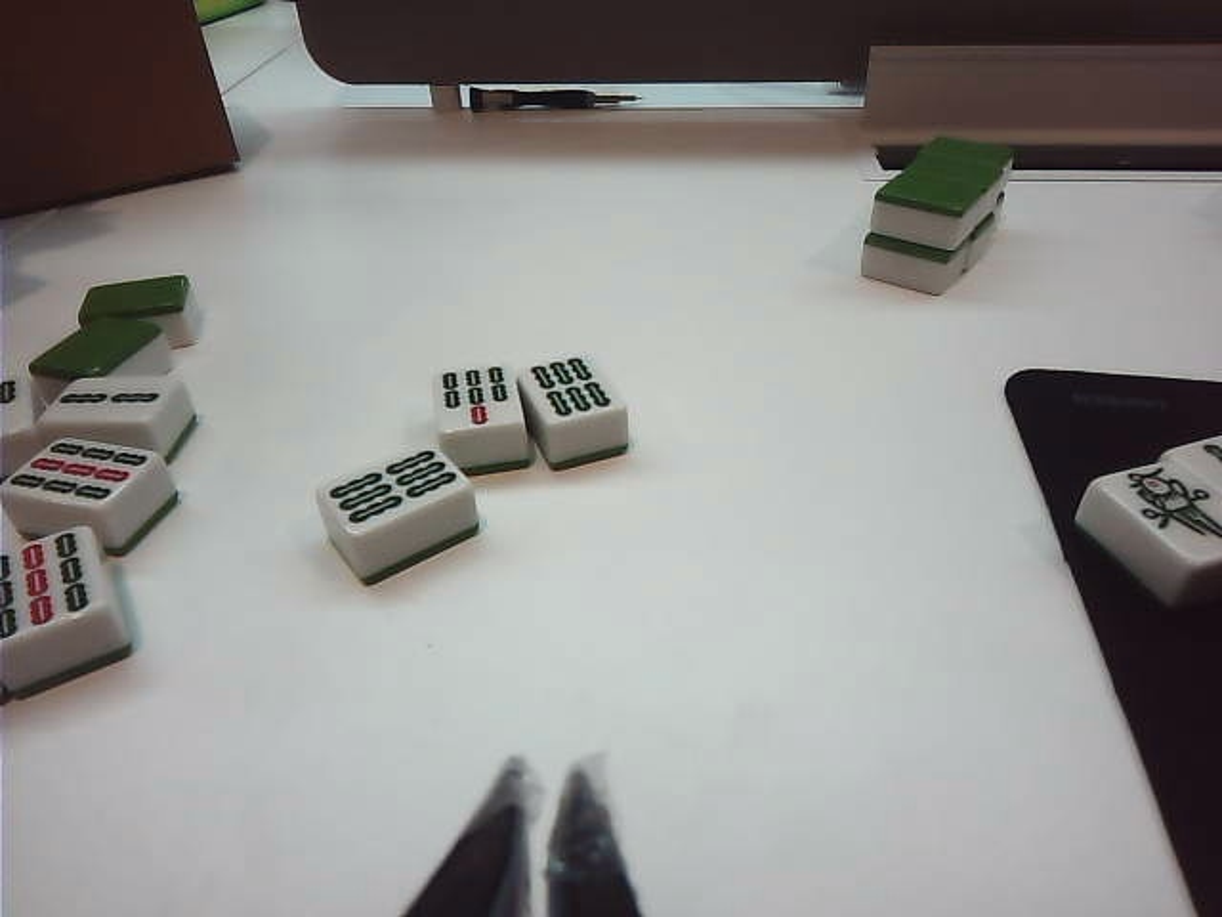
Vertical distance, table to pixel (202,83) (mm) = 64
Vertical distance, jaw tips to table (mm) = 118
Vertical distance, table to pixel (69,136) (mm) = 48
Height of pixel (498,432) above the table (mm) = 18
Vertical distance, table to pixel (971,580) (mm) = 0
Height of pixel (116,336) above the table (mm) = 19
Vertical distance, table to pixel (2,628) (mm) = 22
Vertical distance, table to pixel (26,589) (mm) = 21
